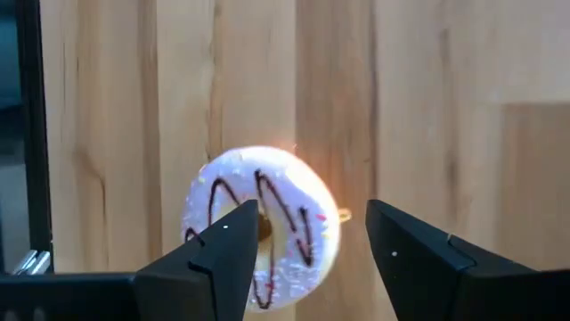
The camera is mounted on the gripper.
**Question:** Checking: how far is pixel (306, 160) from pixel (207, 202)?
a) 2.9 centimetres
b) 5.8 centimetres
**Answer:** b) 5.8 centimetres

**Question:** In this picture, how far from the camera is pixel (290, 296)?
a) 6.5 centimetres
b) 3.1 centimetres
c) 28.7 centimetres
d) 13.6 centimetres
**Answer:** d) 13.6 centimetres

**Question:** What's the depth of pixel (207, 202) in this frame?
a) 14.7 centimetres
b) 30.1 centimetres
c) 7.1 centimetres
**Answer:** a) 14.7 centimetres

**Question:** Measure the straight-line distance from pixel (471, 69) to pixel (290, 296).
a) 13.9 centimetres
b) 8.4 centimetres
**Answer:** a) 13.9 centimetres

